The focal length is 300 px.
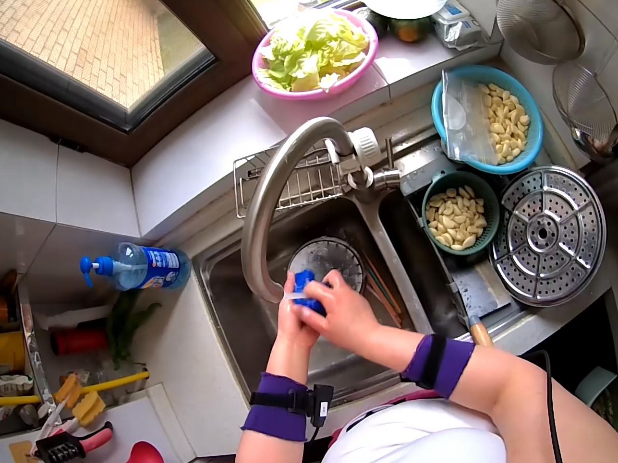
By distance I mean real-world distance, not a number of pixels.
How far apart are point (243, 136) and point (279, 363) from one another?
1.384 feet

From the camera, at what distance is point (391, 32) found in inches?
18.18

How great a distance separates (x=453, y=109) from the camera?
45.7cm

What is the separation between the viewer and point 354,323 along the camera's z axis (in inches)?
15.64

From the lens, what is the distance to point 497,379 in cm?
26.7

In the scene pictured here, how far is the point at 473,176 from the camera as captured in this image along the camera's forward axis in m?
0.53

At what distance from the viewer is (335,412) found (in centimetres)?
50.5

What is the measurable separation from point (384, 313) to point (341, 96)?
523 millimetres

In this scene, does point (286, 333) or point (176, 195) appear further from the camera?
point (176, 195)

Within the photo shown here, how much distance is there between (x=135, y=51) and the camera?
1.31 meters

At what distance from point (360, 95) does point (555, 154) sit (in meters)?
0.41

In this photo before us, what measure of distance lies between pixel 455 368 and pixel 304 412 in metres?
0.23

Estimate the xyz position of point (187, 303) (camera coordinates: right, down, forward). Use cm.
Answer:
(-28.9, 16.8, 64.8)

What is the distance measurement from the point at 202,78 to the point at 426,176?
50.1 centimetres

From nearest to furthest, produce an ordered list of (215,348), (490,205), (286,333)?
(286,333) → (490,205) → (215,348)

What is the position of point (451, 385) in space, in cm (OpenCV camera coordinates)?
(17.7, 19.2, 30.1)

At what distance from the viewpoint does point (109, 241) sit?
73.5 cm

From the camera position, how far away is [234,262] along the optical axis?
2.467 feet

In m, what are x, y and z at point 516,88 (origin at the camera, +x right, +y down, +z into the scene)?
(0.408, -0.293, 0.430)

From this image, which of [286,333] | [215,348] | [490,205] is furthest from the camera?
[215,348]

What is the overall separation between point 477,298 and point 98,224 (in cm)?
82.0

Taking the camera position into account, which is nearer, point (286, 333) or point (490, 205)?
point (286, 333)
